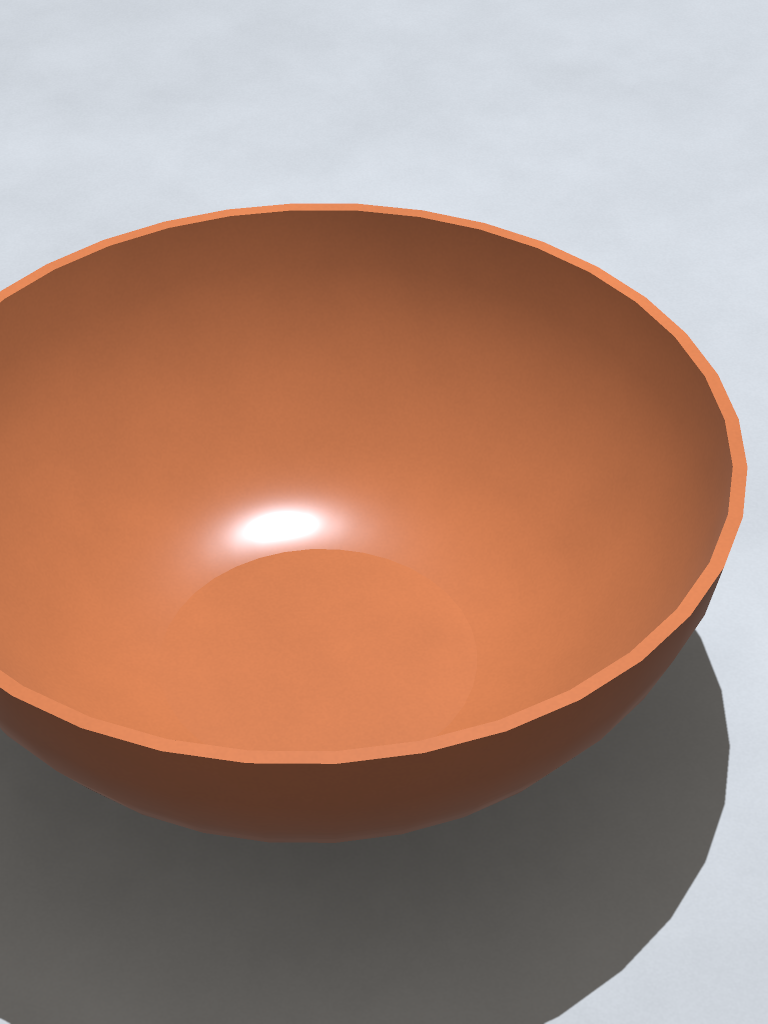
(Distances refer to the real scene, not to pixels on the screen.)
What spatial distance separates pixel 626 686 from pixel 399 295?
0.15 m

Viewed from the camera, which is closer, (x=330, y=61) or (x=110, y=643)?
(x=110, y=643)

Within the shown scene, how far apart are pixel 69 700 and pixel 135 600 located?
4.1 cm

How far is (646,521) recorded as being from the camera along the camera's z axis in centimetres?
47.2

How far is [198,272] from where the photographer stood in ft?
1.67

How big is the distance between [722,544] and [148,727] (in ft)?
0.44

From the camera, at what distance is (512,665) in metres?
0.48

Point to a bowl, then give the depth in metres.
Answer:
[344, 515], 0.514 metres

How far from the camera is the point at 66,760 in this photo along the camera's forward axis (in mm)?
395

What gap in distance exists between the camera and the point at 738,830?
44.8 cm

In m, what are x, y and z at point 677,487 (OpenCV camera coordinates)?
(0.065, -0.005, 0.464)

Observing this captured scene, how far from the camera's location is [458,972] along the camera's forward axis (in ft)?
1.38

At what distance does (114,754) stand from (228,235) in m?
0.17

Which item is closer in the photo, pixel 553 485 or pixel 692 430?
pixel 692 430

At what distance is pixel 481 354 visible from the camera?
51.0cm

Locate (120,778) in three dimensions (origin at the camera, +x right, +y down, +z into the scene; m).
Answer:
(-0.049, 0.049, 0.388)

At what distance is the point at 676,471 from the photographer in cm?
46.6

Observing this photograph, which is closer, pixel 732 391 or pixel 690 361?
pixel 690 361
